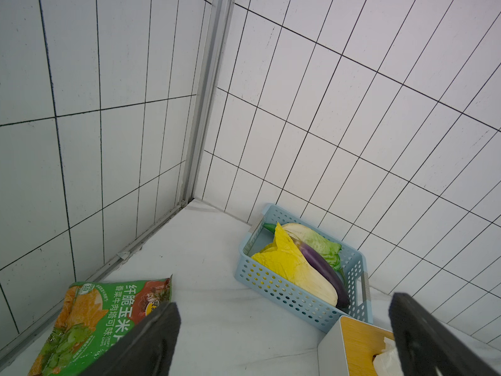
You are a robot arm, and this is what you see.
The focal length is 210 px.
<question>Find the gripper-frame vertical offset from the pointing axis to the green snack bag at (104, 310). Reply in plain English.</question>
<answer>Aligning the fingers with the green snack bag at (104, 310), as seen in the wrist camera, takes a vertical move of 0.195 m down.</answer>
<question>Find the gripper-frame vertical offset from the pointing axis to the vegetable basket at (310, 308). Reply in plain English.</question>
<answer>Aligning the fingers with the vegetable basket at (310, 308), as seen in the wrist camera, takes a vertical move of 0.304 m down.</answer>
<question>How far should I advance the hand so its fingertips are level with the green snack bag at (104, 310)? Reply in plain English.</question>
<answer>The forward distance from the fingertips along the tool axis to the green snack bag at (104, 310) is 0.136 m.</answer>
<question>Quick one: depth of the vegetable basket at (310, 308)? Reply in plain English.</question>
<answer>Looking through the camera, the vegetable basket at (310, 308) is about 0.424 m away.</answer>
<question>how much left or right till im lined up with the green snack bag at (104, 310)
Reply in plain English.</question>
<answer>The lateral offset of the green snack bag at (104, 310) from the gripper fingertips is 0.243 m to the left.</answer>
